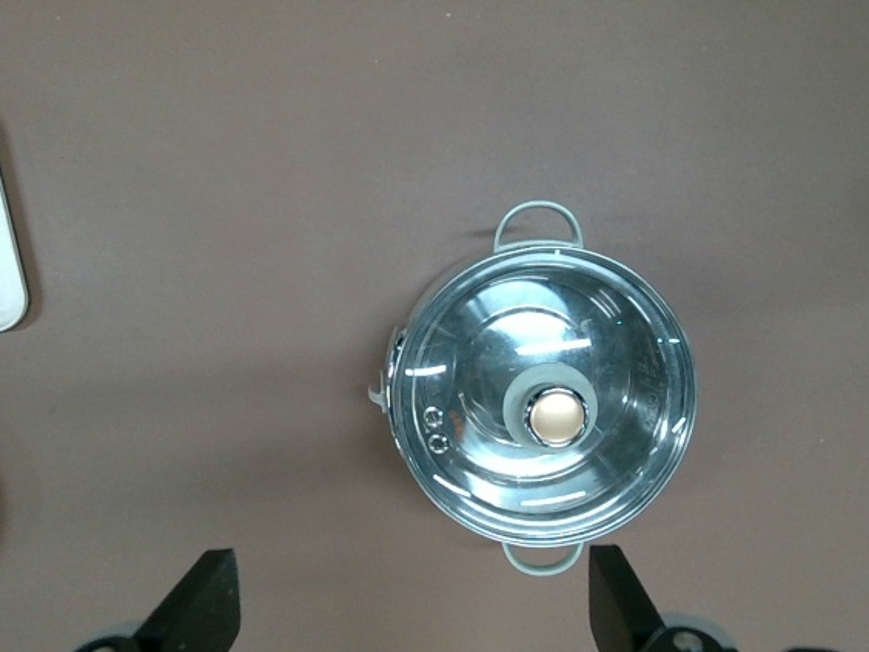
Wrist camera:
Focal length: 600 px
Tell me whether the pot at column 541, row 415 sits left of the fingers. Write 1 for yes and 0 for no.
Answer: 0
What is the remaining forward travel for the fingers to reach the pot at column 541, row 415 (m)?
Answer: ~0.248 metres
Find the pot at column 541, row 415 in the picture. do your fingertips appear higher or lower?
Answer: lower
